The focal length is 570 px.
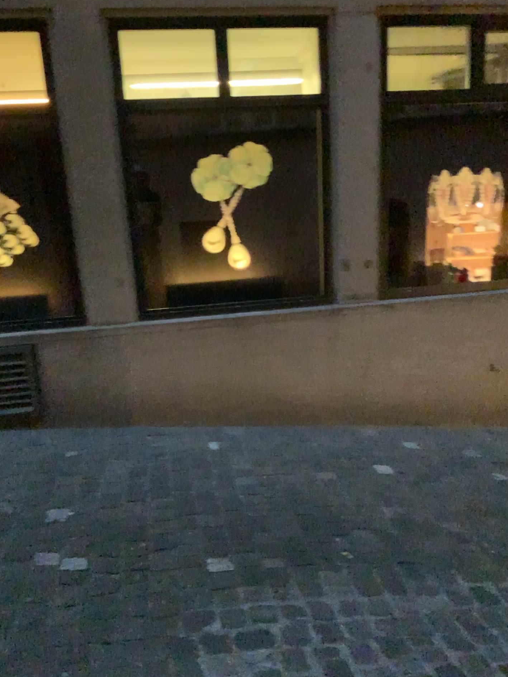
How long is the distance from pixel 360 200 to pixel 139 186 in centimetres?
131

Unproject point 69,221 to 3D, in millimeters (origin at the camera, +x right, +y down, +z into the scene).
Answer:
(-1042, -658, 3204)

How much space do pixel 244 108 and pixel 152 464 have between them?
2.02 m

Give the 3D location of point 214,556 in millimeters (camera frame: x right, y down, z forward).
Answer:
(-157, 871, 2289)

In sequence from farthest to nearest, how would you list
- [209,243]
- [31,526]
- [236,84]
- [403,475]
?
[236,84] → [209,243] → [403,475] → [31,526]

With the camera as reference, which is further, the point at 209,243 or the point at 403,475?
the point at 209,243

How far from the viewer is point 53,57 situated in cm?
297

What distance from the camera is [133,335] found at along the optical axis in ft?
11.0

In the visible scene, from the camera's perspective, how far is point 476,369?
149 inches

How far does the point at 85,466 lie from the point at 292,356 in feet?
4.55

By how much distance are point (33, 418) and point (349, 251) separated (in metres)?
2.14

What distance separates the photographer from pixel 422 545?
246cm

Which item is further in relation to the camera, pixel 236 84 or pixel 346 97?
pixel 236 84

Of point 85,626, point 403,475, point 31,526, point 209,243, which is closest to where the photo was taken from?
point 85,626

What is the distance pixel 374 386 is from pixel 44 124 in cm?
248

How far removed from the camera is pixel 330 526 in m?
2.55

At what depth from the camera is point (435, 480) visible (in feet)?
10.0

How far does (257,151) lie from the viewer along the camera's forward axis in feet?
11.5

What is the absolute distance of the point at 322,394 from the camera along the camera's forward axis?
12.0 ft

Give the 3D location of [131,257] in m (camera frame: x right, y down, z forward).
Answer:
(-0.71, -0.47, 3.29)

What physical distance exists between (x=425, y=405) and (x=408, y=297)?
741 mm

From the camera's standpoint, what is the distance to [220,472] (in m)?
2.98

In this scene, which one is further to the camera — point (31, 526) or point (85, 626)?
point (31, 526)
